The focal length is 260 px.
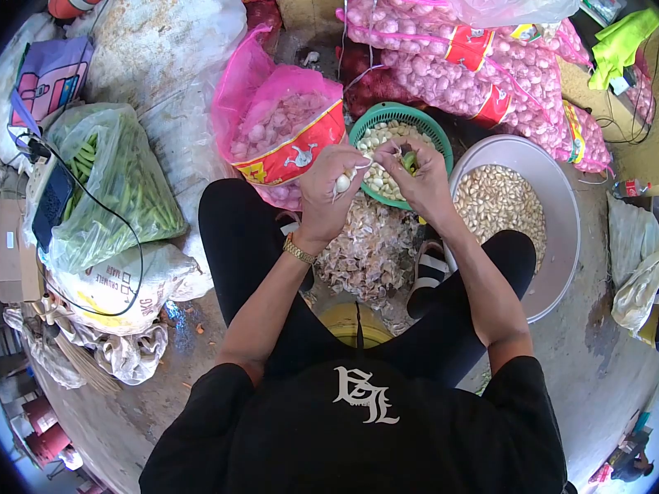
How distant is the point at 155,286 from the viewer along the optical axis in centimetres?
41.3

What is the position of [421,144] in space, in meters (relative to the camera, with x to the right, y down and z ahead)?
(0.112, -0.127, 0.281)

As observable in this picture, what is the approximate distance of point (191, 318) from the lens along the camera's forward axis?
0.847 metres

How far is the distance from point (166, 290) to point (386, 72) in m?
0.822

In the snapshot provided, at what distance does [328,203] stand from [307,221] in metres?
0.040

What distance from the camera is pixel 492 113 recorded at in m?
0.579

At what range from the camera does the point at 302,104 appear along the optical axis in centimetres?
52.1

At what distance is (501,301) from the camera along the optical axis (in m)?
0.278

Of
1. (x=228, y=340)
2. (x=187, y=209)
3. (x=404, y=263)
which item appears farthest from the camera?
(x=404, y=263)

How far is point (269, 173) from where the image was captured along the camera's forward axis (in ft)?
1.722

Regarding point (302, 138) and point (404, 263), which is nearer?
point (302, 138)

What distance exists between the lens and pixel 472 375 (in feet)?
1.201

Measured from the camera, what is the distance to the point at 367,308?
0.797m

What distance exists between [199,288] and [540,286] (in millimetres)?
1122

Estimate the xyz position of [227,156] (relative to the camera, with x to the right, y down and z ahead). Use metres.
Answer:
(-0.223, -0.196, 0.498)

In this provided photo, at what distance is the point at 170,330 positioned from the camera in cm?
86.0

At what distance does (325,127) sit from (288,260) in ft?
1.073

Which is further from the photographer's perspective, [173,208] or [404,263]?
[404,263]

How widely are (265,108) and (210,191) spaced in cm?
27.8

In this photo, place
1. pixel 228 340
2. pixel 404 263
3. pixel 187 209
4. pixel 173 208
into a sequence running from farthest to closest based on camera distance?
pixel 404 263, pixel 187 209, pixel 173 208, pixel 228 340

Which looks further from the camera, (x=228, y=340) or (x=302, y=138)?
(x=302, y=138)

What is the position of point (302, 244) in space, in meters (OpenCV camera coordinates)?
(-0.035, -0.003, 0.328)

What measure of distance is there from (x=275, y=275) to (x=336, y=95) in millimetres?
425
